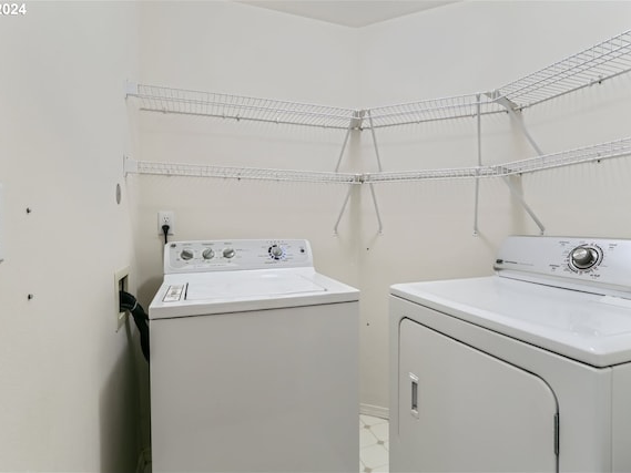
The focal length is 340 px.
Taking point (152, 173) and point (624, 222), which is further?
point (152, 173)

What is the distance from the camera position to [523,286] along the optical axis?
1.33 meters

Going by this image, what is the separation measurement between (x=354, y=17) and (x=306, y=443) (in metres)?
2.44

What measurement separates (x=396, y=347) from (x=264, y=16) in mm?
2099

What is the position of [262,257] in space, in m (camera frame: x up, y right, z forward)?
(-0.12, -0.29, 1.93)

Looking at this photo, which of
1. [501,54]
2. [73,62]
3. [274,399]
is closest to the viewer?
[73,62]

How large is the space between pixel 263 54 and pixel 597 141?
187 cm

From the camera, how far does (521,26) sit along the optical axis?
175 centimetres

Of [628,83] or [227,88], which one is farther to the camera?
[227,88]

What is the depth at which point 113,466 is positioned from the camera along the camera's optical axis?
1359mm

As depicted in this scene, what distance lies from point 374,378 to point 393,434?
0.99 metres

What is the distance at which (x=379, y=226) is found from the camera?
227 centimetres

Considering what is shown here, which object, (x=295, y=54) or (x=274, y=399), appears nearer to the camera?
(x=274, y=399)

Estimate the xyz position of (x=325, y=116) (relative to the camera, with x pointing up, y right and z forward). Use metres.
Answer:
(0.79, 0.07, 2.25)

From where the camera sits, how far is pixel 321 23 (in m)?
2.27

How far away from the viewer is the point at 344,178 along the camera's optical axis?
2.29 metres

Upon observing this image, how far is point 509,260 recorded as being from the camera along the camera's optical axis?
148cm

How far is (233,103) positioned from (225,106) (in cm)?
7

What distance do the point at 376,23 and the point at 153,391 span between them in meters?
2.43

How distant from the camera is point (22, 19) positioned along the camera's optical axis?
2.31 ft

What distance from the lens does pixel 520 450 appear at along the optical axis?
80 cm

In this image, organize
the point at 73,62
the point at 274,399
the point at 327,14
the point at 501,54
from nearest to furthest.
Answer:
1. the point at 73,62
2. the point at 274,399
3. the point at 501,54
4. the point at 327,14

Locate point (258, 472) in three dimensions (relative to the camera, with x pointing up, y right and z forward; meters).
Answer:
(-0.87, -0.21, 1.27)
